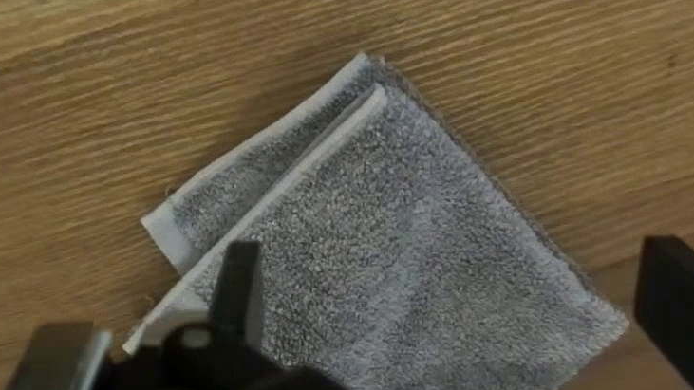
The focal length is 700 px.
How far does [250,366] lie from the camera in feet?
0.34

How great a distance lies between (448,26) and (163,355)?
235 millimetres

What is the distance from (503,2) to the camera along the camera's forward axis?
308mm

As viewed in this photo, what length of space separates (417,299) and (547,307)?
62 millimetres

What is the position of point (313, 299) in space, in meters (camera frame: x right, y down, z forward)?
(-0.016, 0.050, 0.331)

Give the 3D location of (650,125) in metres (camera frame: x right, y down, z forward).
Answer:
(0.143, -0.033, 0.329)

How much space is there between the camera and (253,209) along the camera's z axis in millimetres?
317

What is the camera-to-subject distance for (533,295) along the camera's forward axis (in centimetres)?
33.2

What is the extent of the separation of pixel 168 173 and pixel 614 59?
0.21 metres

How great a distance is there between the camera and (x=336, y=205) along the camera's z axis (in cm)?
31.9

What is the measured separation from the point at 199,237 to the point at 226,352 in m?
0.22

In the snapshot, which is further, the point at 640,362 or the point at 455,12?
the point at 640,362

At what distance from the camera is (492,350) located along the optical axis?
0.34 metres

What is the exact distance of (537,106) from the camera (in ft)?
1.06

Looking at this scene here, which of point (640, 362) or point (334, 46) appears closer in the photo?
point (334, 46)

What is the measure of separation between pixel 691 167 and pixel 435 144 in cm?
12.9

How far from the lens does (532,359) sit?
34.4 centimetres

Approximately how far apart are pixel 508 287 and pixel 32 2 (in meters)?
0.25

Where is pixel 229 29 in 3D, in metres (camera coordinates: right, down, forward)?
(-0.051, -0.072, 0.303)

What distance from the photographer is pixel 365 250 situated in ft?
1.07
